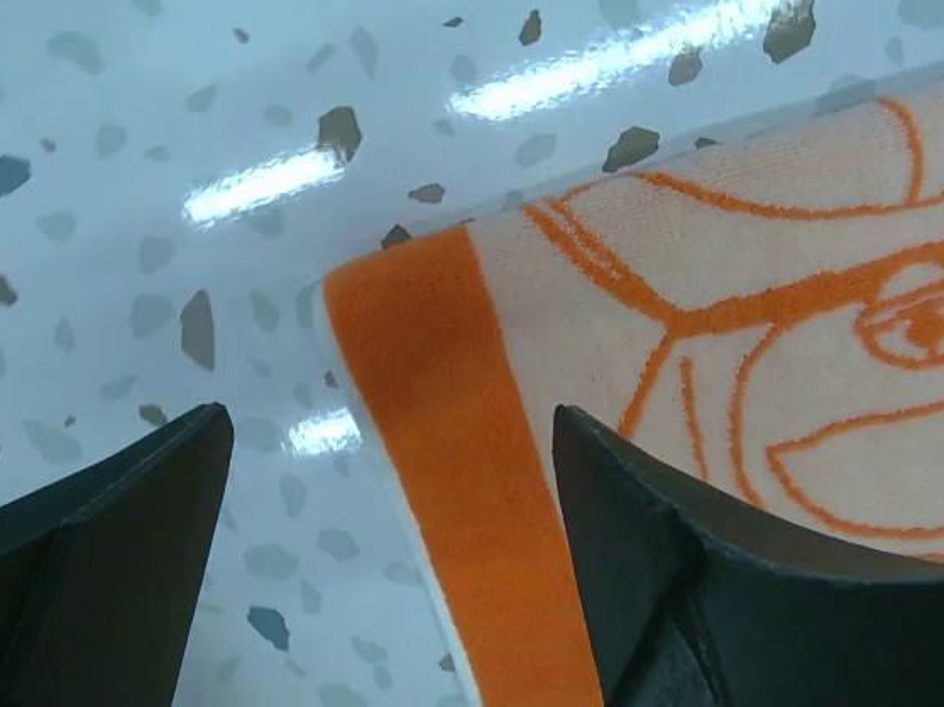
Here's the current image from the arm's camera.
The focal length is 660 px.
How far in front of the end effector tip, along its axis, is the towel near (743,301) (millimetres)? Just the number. 55
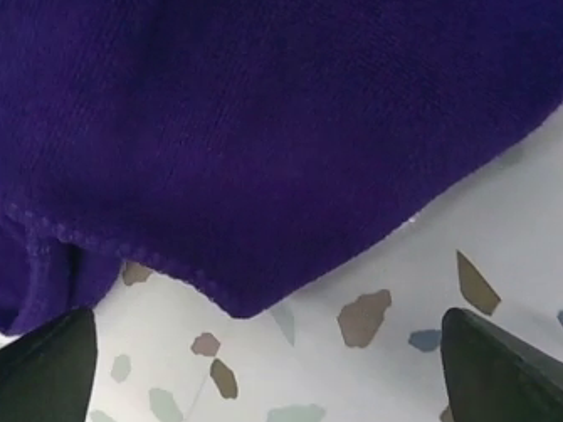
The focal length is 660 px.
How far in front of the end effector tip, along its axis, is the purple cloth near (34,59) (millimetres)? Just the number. 39
